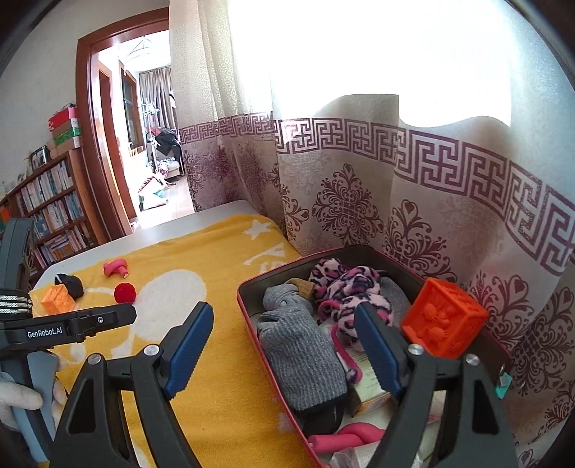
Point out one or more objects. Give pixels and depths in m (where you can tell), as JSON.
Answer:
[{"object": "patterned purple-and-cream curtain", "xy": [449, 223], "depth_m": 0.169}, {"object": "red rectangular metal tin", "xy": [262, 354], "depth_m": 0.153}, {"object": "pink foam twist roller", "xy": [345, 437]}]

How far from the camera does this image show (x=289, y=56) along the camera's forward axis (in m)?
0.204

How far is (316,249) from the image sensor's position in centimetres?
37.6

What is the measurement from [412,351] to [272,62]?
1.036ft

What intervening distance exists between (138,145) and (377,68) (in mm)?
4543

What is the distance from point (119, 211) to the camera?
4.857 feet

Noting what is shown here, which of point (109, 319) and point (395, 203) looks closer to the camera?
point (109, 319)

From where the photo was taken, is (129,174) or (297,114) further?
(129,174)

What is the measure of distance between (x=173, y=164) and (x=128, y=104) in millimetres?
1628

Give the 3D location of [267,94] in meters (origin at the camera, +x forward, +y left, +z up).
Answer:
(0.368, 0.031, 0.303)

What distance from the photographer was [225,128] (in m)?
0.495

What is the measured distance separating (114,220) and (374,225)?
1.893 meters

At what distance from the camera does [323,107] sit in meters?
0.266

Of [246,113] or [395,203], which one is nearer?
[395,203]

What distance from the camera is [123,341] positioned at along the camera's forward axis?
228mm

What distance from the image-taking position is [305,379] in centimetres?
13.1

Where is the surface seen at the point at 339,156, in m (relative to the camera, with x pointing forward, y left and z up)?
(0.310, -0.087, 0.136)

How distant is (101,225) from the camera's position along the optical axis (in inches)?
52.02
